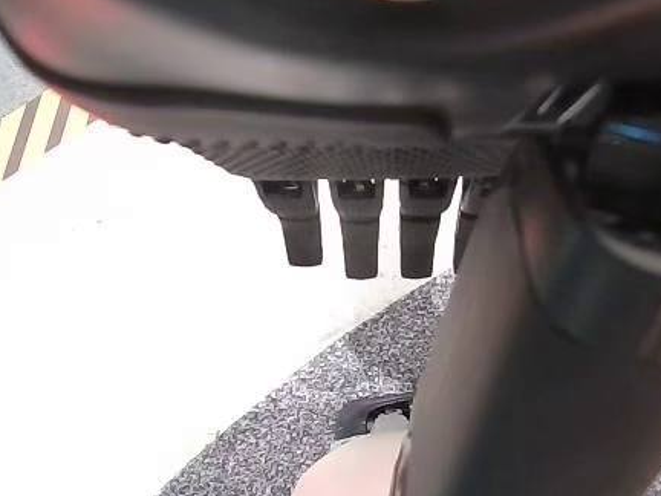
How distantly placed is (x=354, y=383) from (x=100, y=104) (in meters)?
0.44

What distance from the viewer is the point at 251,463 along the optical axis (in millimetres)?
458

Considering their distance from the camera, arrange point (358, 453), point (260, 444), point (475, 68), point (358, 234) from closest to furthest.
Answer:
point (475, 68) < point (358, 234) < point (358, 453) < point (260, 444)

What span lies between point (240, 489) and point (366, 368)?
173 mm

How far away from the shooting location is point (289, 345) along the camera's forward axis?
0.49 m

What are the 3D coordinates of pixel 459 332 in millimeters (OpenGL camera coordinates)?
(18, -12, -63)

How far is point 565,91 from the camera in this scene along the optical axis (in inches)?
2.04

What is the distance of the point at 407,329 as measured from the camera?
0.47 meters

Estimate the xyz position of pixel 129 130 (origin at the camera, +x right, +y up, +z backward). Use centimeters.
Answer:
(-2.8, 1.6, -7.2)

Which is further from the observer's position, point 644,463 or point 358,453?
point 358,453

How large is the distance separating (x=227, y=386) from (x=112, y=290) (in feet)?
0.56

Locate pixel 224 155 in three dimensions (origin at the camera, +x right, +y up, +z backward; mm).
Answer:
(-18, 15, -83)

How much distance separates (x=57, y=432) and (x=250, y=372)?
208 millimetres

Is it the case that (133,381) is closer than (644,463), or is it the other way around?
(644,463)

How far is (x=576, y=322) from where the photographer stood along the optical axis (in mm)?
47

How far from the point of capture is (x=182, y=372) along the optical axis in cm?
49.6

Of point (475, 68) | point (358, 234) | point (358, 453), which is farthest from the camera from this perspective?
point (358, 453)

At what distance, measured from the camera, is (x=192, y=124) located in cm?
6.7

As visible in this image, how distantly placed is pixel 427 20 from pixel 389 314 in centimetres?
44.7

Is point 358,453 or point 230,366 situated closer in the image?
point 358,453

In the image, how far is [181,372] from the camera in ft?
1.63

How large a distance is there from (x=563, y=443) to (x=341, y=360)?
0.43 meters

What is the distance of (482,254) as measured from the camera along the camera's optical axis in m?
0.06
